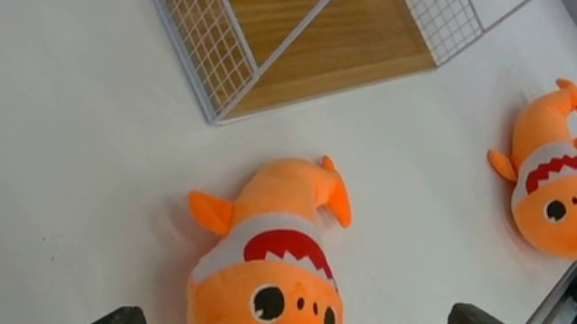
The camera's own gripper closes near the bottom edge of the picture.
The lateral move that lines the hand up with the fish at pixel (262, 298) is 2.0 cm to the left.
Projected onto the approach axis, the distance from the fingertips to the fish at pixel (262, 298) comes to 12.1 cm.
